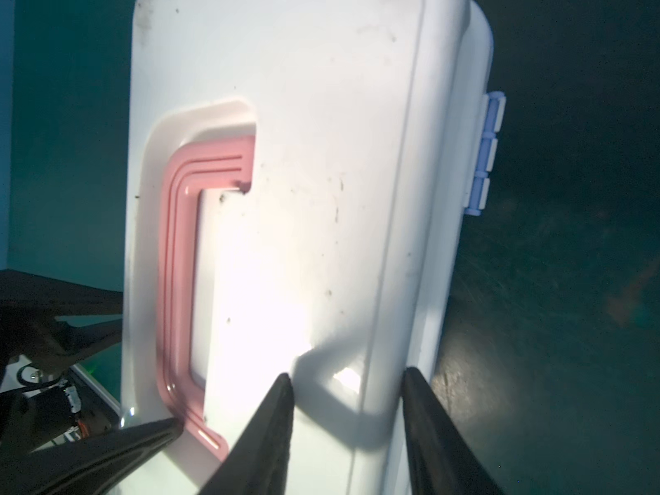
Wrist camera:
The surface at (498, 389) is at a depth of 7.2 in.
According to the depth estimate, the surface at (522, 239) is 6.6 in from the camera.
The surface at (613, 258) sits 5.9 in from the camera.
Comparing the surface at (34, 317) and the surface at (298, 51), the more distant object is the surface at (34, 317).
